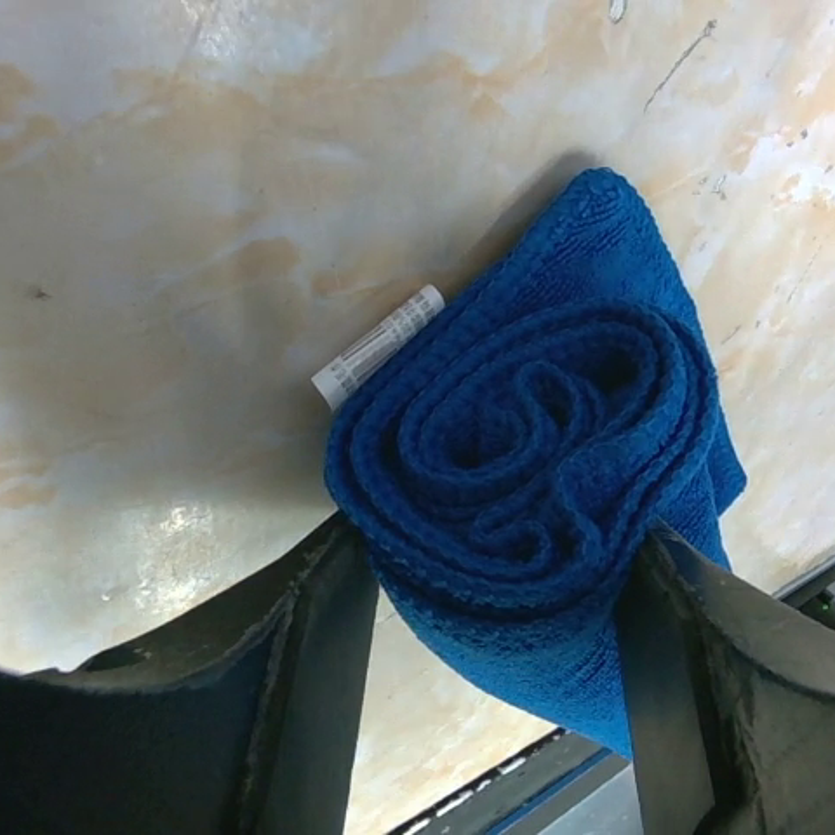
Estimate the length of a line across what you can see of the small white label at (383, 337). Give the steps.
Actual size ~ 2.7 cm
Opposite edges: (322, 395), (435, 289)
Size in pixels = sqrt((435 - 322)**2 + (395 - 289)**2) = 155 px
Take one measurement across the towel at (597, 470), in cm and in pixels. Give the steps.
Actual size ~ 7.1 cm
Opposite edges: (422, 640), (711, 360)
Size in pixels = sqrt((711 - 422)**2 + (640 - 360)**2) = 402 px
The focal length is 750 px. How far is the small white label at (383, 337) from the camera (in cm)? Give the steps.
Depth = focal length * actual size / size in pixels = 750 * 2.7 / 155 = 13.1 cm
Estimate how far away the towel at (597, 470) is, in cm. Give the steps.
Depth = focal length * actual size / size in pixels = 750 * 7.1 / 402 = 13.2 cm
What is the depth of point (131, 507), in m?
0.12
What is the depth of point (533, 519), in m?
0.12
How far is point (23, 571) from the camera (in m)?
0.11
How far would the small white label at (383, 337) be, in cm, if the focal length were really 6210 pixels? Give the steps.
Depth = focal length * actual size / size in pixels = 6210 * 2.7 / 155 = 108.2 cm
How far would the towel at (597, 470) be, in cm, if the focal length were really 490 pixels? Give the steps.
Depth = focal length * actual size / size in pixels = 490 * 7.1 / 402 = 8.7 cm
